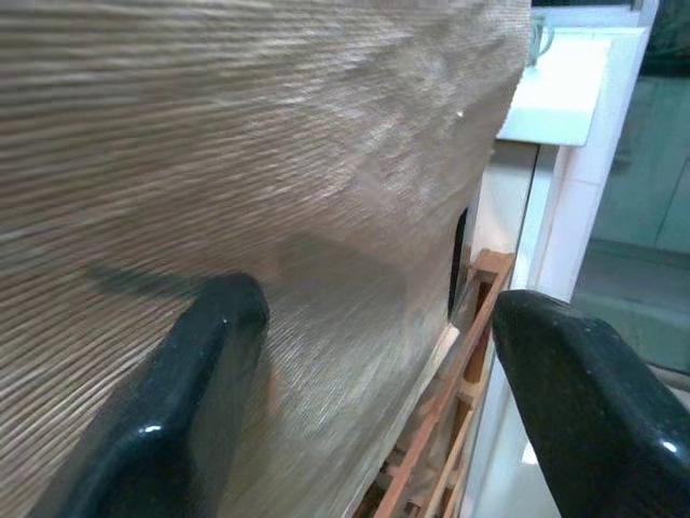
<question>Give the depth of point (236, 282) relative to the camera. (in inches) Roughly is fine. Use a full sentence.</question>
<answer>From the viewpoint of this photo, point (236, 282) is 3in away.</answer>
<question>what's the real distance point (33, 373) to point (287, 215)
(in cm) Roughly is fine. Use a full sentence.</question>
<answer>Between point (33, 373) and point (287, 215), the distance is 6cm.</answer>
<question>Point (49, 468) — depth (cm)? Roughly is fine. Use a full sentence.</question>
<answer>Point (49, 468) sits 8cm from the camera.</answer>
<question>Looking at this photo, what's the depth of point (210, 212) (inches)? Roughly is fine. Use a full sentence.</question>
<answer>From the lens, point (210, 212) is about 3in away.</answer>
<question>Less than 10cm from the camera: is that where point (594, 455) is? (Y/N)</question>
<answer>Y</answer>
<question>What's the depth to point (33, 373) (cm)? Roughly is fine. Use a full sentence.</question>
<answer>Looking through the camera, point (33, 373) is about 7cm away.</answer>
